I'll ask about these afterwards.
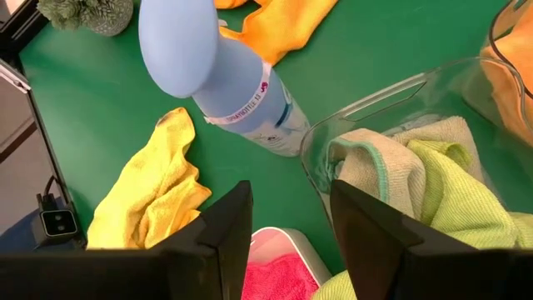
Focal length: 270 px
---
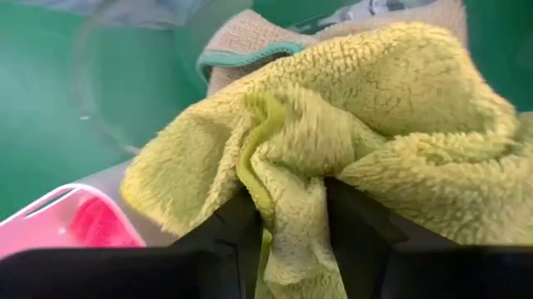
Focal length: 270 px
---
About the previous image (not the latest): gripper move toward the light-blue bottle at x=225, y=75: 1.3 in left, 1.6 in up, 2.3 in forward
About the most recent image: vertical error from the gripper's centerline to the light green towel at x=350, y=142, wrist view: 1.0 in up
